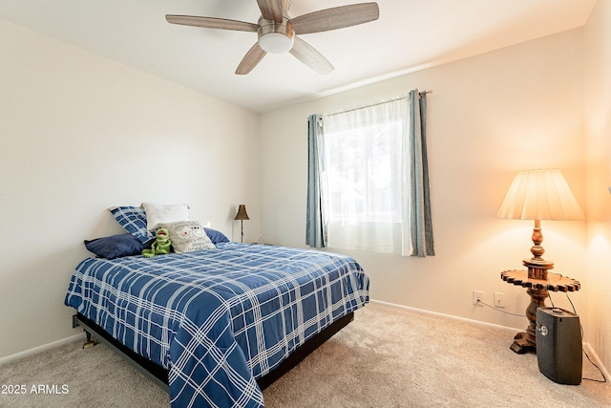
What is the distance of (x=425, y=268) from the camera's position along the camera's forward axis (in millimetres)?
2859

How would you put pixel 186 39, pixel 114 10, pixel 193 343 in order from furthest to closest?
pixel 186 39
pixel 114 10
pixel 193 343

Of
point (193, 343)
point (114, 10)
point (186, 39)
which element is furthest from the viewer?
point (186, 39)

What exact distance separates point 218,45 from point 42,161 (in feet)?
5.82

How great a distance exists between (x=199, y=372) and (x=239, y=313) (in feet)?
0.94

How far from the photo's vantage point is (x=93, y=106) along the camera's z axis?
99.9 inches

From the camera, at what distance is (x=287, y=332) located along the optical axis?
1.61m

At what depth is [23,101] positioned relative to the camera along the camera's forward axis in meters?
2.15

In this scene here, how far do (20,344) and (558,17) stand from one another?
4.86 metres

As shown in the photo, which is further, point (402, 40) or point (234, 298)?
point (402, 40)

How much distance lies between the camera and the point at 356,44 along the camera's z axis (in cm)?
243

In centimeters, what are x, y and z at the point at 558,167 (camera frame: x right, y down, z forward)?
(209, -30, 223)

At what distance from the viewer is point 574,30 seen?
86.2 inches

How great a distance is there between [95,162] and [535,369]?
3.93 metres

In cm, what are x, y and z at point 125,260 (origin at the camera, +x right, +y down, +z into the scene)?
(-143, 45, 214)

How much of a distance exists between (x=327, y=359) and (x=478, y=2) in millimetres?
2790

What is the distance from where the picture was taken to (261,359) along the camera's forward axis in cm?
141

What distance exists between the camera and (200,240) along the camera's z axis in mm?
2688

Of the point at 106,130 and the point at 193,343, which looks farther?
the point at 106,130

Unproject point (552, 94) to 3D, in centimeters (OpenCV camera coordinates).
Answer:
(208, -92, 226)

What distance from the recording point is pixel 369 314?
2826mm

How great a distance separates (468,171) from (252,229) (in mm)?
2960

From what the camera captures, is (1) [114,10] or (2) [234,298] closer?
(2) [234,298]
